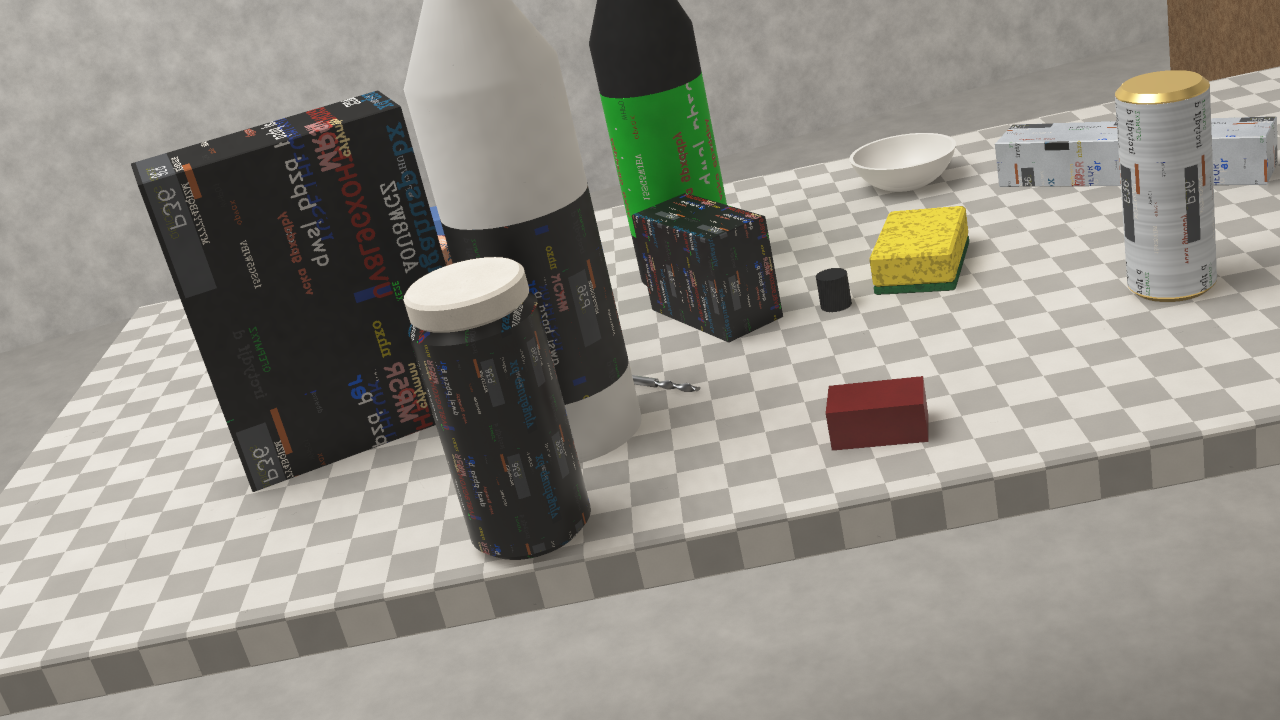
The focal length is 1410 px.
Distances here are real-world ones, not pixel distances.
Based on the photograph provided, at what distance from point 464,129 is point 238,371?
23.1 centimetres

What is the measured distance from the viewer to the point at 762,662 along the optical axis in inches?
69.30

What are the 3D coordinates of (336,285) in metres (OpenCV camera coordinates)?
(-0.189, -0.046, 0.876)

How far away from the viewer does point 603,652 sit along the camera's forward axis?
1.85 metres

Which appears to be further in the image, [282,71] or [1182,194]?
[282,71]

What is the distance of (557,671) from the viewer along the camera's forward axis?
6.005 feet

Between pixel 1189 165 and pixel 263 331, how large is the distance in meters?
0.57

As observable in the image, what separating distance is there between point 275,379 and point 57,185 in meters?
2.73

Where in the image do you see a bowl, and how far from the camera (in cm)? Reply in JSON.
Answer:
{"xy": [903, 156], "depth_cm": 118.7}

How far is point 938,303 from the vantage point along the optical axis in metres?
0.94

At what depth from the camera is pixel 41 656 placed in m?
0.77

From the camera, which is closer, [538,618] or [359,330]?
[359,330]

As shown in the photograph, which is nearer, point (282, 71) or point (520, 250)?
point (520, 250)

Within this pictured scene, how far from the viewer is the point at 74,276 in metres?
3.41

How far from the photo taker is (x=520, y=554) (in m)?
0.75

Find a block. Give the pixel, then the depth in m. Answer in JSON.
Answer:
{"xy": [877, 413], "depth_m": 0.781}

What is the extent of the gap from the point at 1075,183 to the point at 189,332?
734 millimetres

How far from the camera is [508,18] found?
76.0 cm

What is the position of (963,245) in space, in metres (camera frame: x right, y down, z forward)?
(0.228, -0.081, 0.995)
